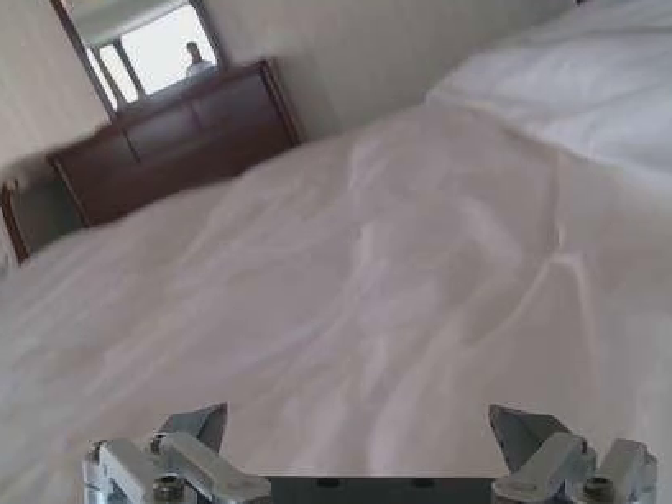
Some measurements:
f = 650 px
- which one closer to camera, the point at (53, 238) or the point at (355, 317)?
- The point at (355, 317), it seems.
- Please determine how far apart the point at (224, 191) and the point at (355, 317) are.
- That's roughly 96.4 centimetres.
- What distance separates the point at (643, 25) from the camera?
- It's roughly 72.8 centimetres from the lens.
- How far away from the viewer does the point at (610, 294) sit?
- Maybe 38.2 centimetres.
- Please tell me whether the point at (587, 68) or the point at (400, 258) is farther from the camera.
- I think the point at (587, 68).
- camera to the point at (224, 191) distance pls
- I'd say 145.0 centimetres.
